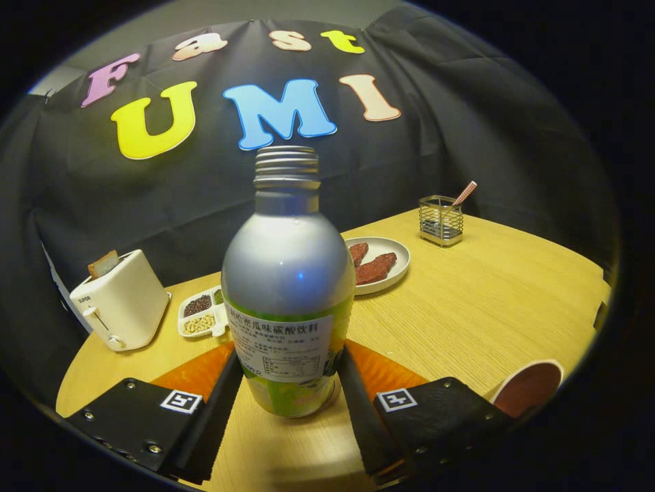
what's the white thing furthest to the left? it's a toaster with a slice of bread sticking out.
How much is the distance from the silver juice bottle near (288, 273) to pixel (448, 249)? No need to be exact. Approximately 46 cm
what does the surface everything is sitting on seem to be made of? light-coloured wood
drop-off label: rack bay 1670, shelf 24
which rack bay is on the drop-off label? the label says rack bay 1670.
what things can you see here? a bottle, toaster, sectioned dish, plate of meat, wire basket, cup and colourful letters
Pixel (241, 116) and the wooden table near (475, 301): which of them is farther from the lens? Pixel (241, 116)
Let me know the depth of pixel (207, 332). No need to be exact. Approximately 29 cm
